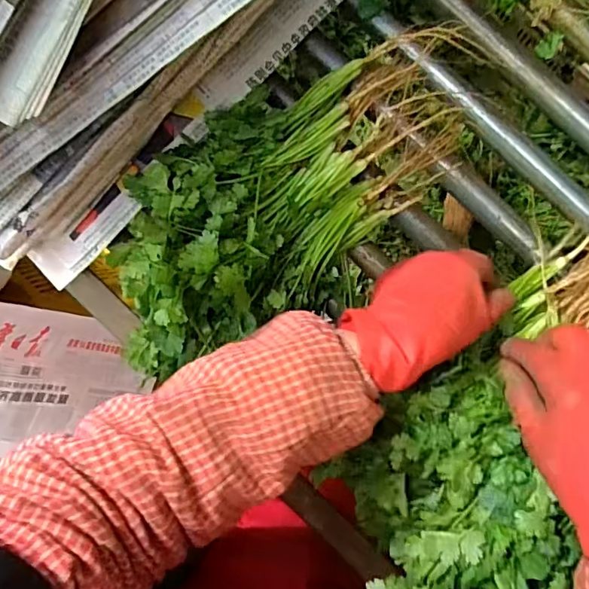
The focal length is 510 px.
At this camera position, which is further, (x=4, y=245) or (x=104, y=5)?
(x=4, y=245)

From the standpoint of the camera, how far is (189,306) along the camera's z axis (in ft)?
1.268

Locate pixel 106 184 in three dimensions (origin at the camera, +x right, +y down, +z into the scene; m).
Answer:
(-0.149, -0.087, 0.403)

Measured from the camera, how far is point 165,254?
0.359 meters

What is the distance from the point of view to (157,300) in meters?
0.372

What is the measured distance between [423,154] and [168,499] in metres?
0.307

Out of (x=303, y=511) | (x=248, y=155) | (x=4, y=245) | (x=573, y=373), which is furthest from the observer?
(x=303, y=511)

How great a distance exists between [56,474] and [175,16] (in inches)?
9.76

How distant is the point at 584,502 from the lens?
0.936ft

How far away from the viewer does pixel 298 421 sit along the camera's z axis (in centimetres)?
27.7

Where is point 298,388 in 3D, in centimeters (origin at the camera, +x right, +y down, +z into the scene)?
(0.2, 5.2, 28.1)

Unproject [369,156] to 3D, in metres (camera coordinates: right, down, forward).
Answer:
(0.056, -0.103, 0.378)

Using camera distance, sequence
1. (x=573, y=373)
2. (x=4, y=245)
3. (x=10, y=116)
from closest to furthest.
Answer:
(x=10, y=116), (x=573, y=373), (x=4, y=245)

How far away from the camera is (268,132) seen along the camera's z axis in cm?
38.7

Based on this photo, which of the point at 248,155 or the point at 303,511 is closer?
the point at 248,155

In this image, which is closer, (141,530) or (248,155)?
(141,530)

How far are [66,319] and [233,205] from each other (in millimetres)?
450

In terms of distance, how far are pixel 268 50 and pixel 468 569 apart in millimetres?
395

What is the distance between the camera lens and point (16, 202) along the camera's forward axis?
32.5 centimetres

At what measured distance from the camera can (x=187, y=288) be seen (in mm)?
381

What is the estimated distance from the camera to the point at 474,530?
340mm

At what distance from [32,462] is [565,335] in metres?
0.315

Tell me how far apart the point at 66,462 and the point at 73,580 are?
5.8 cm
